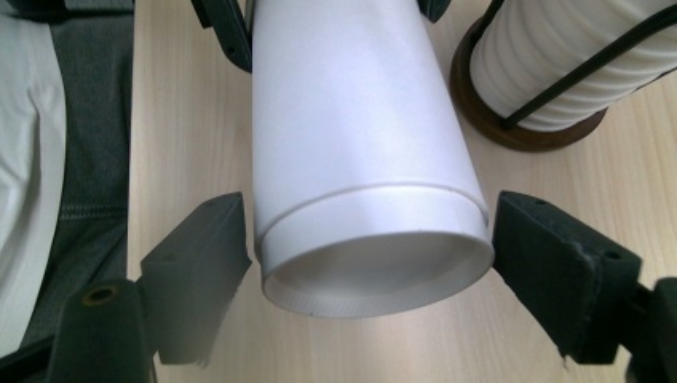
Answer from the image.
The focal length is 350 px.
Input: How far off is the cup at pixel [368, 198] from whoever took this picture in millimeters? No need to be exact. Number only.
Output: 66
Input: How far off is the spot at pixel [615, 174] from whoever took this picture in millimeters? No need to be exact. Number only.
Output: 235
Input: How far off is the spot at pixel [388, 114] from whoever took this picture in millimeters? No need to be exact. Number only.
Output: 74
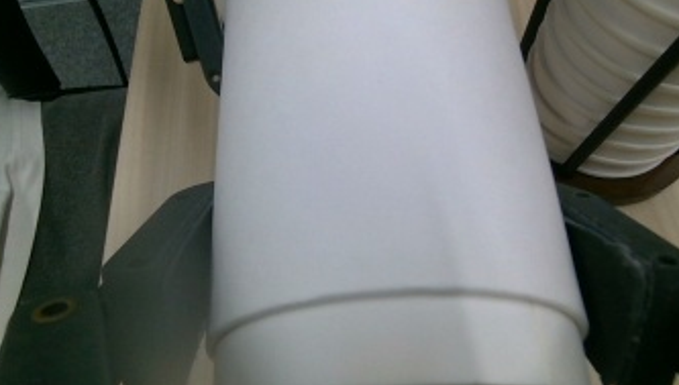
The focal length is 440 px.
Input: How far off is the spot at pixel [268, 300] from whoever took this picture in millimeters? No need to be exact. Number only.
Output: 62
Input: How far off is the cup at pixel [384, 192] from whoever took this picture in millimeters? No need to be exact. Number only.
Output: 64
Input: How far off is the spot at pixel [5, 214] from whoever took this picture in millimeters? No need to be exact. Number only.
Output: 293
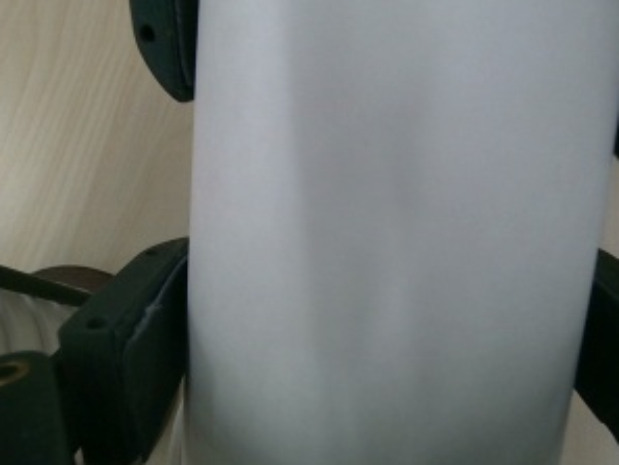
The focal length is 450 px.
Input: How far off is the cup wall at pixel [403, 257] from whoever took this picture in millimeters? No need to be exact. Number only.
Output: 54
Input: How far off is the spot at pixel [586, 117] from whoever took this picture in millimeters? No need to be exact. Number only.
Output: 54
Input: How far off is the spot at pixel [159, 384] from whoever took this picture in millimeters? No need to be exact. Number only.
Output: 69
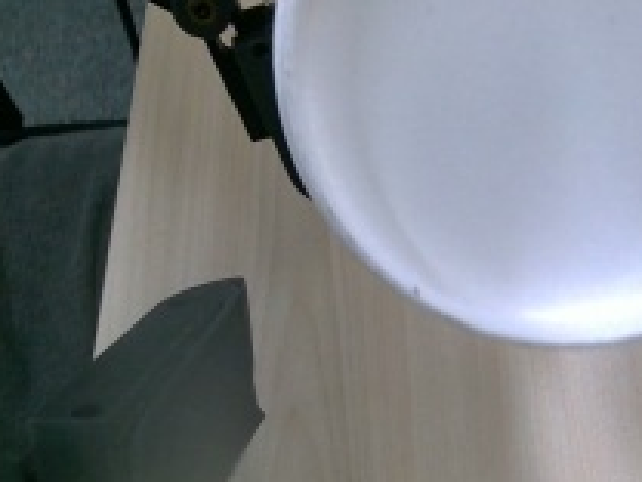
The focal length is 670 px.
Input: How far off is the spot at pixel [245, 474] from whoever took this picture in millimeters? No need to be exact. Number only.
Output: 218
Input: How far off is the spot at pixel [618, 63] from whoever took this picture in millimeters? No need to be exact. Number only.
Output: 104
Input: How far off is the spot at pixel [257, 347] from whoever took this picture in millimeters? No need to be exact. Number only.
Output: 237
